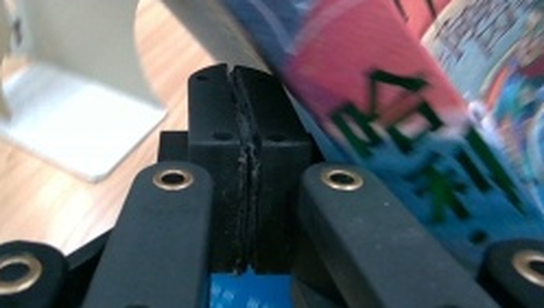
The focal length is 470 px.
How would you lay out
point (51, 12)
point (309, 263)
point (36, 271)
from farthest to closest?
point (51, 12) > point (309, 263) > point (36, 271)

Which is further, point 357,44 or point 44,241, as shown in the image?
point 44,241

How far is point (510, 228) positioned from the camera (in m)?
0.12

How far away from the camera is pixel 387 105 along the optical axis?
0.356ft

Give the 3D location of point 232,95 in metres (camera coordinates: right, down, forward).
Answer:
(-0.010, -0.014, 0.112)

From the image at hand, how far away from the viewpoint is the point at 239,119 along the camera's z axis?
9.9 centimetres

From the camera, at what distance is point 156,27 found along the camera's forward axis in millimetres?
448

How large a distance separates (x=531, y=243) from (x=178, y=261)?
4.7 centimetres

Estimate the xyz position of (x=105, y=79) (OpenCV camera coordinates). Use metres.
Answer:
(-0.131, -0.058, 0.355)

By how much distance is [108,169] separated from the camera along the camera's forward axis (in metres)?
0.30

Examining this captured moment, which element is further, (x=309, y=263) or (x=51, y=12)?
(x=51, y=12)

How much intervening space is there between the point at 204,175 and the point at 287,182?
0.02 metres

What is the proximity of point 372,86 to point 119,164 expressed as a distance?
0.24 metres

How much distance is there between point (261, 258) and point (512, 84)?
0.349 feet

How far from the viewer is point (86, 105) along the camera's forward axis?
13.49 inches

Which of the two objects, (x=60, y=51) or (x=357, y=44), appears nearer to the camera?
(x=357, y=44)

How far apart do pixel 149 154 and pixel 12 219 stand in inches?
3.85

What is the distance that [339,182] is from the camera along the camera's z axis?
8.4 centimetres

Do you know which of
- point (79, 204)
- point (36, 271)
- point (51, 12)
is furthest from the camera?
point (51, 12)

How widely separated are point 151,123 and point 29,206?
10.6cm

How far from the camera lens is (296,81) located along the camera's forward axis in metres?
0.10

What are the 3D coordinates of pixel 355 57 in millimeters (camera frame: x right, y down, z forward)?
(17, -21, 104)

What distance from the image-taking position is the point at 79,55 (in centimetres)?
35.0
